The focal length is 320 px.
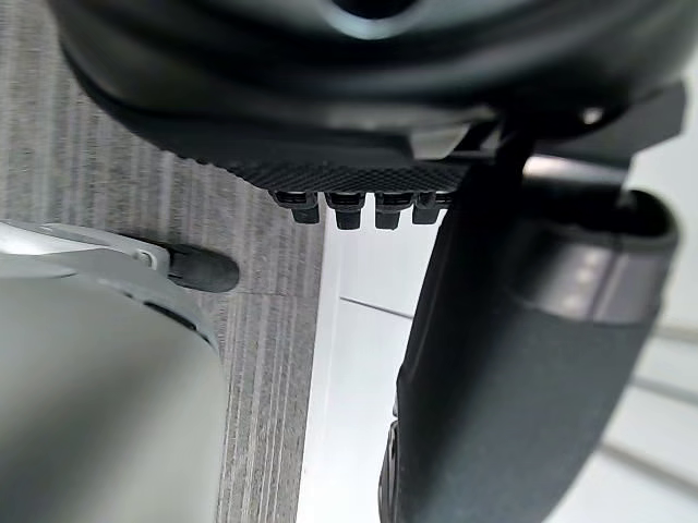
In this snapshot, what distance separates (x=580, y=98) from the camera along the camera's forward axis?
0.047 metres

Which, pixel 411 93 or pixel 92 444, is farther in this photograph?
pixel 92 444

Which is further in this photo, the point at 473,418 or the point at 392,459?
the point at 392,459

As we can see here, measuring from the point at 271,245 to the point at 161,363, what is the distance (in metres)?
0.469

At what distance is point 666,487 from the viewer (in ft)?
0.534

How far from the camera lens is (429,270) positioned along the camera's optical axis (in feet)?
0.206

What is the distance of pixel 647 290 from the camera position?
4.3 cm

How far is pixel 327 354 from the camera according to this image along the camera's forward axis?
592 millimetres

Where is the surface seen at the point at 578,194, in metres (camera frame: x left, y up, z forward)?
(-0.031, 0.012, 0.048)

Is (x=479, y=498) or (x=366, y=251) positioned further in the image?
(x=366, y=251)

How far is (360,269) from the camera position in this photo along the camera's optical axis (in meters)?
0.501

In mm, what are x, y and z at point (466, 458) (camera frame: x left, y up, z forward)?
(-17, -30, 55)

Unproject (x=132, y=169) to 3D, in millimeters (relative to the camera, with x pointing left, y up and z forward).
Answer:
(356, 165, 503)

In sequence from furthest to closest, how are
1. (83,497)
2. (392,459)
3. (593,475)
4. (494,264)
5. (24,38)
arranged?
(24,38) > (593,475) > (83,497) > (392,459) > (494,264)

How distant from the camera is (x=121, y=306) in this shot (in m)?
0.166

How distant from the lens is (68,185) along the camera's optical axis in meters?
0.470

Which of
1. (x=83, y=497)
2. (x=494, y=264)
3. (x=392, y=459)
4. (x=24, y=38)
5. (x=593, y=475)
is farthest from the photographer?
(x=24, y=38)

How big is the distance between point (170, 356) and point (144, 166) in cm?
47.8

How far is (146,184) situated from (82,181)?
80 millimetres

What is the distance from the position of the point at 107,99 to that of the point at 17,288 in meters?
0.148

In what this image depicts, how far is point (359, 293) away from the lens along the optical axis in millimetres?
495

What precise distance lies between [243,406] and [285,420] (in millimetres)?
88

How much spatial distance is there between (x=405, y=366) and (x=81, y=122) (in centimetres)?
62.9
